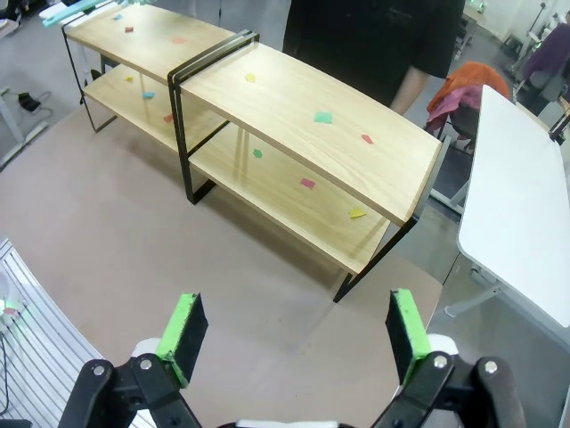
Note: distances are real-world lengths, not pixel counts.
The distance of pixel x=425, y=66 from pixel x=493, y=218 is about 20.6 inches.
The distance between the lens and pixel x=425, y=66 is 31.2 inches.
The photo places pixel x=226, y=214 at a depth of 29.3 inches.
